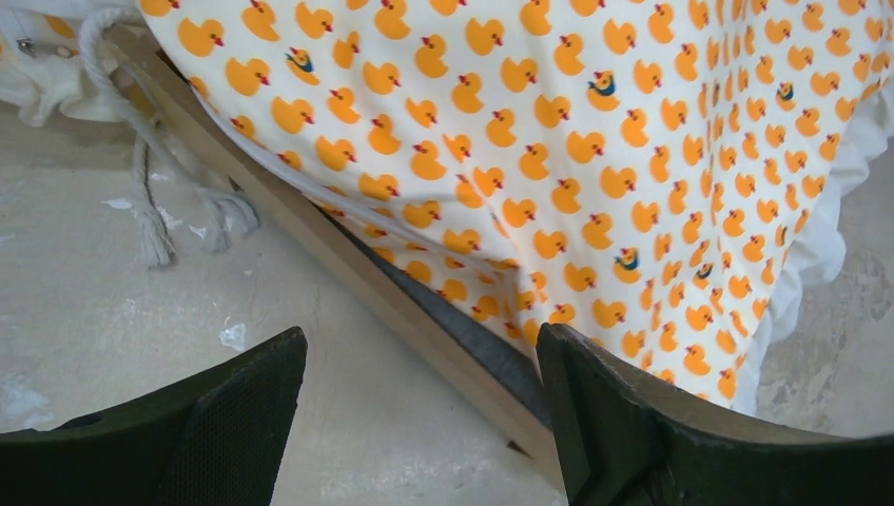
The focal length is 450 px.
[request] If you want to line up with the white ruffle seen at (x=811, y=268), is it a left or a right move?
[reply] right
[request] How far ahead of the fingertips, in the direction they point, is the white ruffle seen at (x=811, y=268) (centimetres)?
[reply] approximately 12.6 centimetres
